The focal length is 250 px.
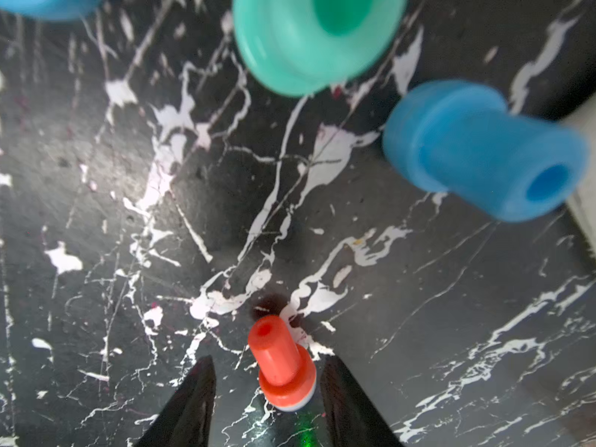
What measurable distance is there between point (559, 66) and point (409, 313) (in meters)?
0.100

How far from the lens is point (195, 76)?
0.064 metres

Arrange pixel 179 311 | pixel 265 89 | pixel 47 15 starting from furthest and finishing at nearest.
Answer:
pixel 179 311 > pixel 265 89 > pixel 47 15

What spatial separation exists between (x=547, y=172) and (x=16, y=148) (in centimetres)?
12.8

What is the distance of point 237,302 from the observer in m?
0.107

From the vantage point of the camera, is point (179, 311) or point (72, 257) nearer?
point (72, 257)

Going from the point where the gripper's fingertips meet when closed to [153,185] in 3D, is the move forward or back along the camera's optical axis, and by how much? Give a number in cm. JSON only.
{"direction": "back", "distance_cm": 1.9}

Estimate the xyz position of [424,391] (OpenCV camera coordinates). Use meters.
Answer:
(0.085, 0.107, 0.179)

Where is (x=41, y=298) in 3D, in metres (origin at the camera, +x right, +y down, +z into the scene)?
(-0.101, 0.027, 0.087)

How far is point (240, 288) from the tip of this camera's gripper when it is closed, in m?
0.031

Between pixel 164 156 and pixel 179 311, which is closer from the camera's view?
pixel 164 156

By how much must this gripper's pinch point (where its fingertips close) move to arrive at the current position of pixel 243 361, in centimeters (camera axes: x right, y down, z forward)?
(-1.9, 1.6, 3.5)

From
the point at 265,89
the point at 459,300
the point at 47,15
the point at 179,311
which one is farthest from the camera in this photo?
the point at 459,300

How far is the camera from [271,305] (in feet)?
0.365

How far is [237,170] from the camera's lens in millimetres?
78

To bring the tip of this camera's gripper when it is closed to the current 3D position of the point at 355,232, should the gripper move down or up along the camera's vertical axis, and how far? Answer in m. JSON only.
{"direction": "up", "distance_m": 0.048}

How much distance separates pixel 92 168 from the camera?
6.9cm

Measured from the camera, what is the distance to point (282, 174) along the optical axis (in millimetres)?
82

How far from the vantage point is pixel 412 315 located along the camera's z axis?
0.437ft

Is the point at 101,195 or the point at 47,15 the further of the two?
the point at 101,195

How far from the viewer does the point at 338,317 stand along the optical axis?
124 millimetres

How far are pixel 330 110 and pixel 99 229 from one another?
84 mm

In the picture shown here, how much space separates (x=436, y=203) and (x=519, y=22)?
0.050 metres

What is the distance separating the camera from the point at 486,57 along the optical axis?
7.7 cm

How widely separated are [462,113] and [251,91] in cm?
5.2

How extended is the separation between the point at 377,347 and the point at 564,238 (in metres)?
0.095

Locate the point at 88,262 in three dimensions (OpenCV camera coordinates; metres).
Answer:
(-0.077, 0.013, 0.084)
